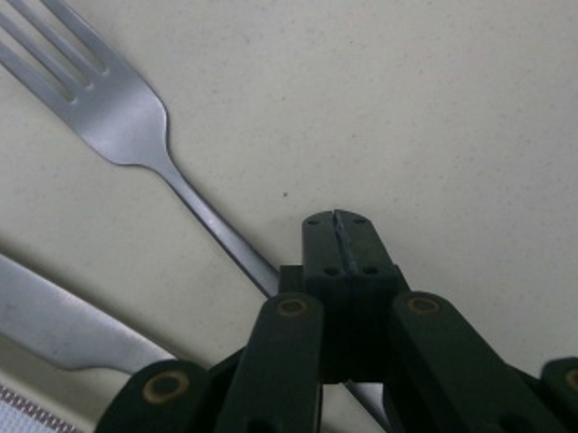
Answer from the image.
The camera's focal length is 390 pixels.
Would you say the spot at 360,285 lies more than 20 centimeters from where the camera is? No.
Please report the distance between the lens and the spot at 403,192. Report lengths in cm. 11.2 centimeters.
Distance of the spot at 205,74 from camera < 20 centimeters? Yes.
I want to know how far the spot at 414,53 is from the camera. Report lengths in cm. 11.1 centimeters.
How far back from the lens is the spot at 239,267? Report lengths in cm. 11.3 centimeters.
